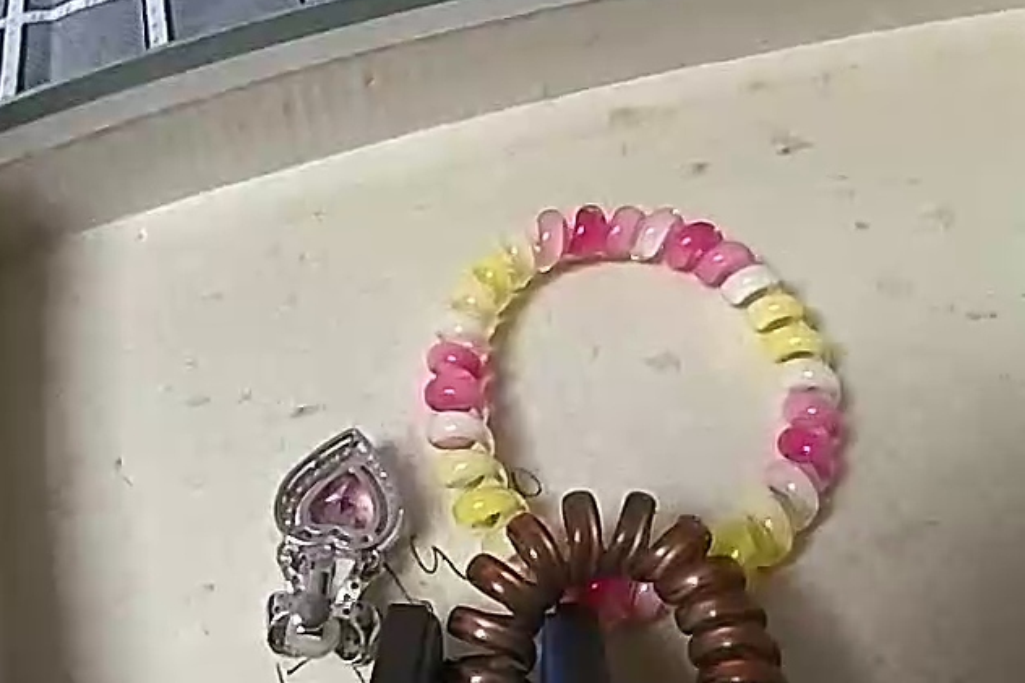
1. The silver hair clip seen at (x=336, y=502) width?
1.6 cm
2. the depth at the silver hair clip seen at (x=336, y=502)?
A. 27.7 cm
B. 13.9 cm
B. 13.9 cm
3. Please estimate the real-world length of the silver hair clip seen at (x=336, y=502), taking its longest visible dimension.
A. 3.2 cm
B. 1.6 cm
A. 3.2 cm
